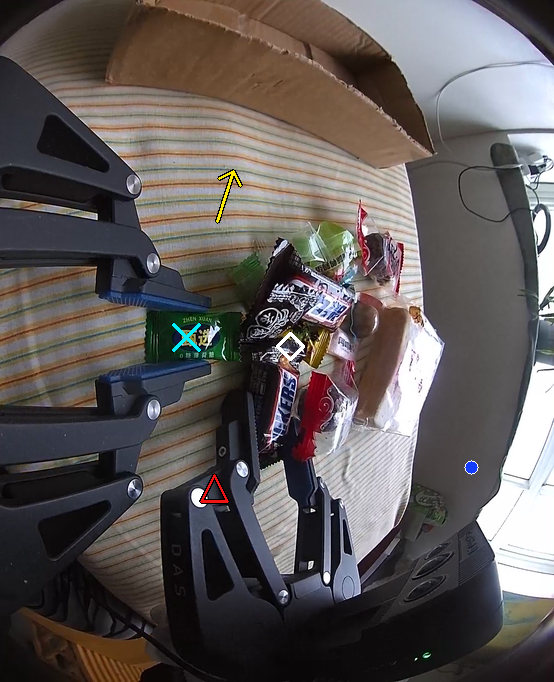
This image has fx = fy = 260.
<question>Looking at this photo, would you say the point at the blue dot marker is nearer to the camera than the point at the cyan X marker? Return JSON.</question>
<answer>{"value": false}</answer>
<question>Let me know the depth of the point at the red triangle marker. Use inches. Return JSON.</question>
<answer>{"value_in": 3.3}</answer>
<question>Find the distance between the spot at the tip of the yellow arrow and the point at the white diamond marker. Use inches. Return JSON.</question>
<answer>{"value_in": 4.1}</answer>
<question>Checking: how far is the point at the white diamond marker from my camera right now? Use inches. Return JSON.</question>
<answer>{"value_in": 5.6}</answer>
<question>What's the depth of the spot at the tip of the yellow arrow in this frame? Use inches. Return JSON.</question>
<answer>{"value_in": 5.0}</answer>
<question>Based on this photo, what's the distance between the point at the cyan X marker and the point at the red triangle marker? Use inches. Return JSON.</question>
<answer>{"value_in": 2.6}</answer>
